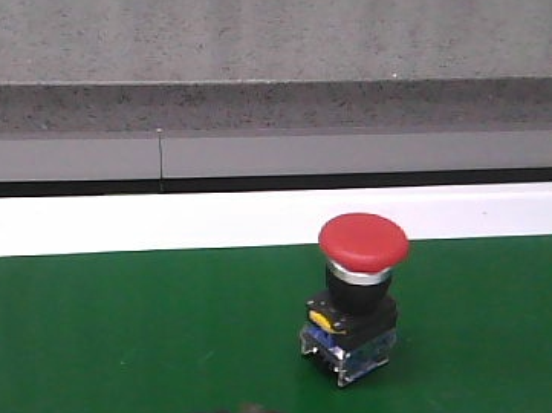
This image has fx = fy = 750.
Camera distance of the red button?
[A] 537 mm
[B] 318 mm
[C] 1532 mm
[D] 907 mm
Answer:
B
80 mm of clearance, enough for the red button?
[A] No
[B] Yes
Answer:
B
